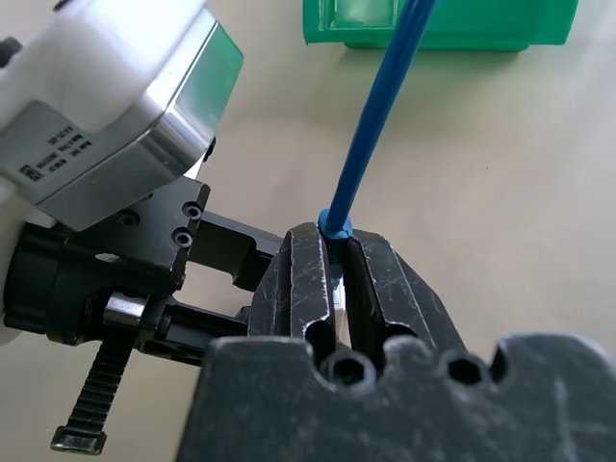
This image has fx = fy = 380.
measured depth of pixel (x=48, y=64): 6.1 centimetres.
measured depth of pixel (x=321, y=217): 9.9 centimetres.
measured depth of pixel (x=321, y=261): 7.9 centimetres.
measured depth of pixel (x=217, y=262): 13.4 centimetres.
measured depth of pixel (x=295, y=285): 7.2 centimetres.
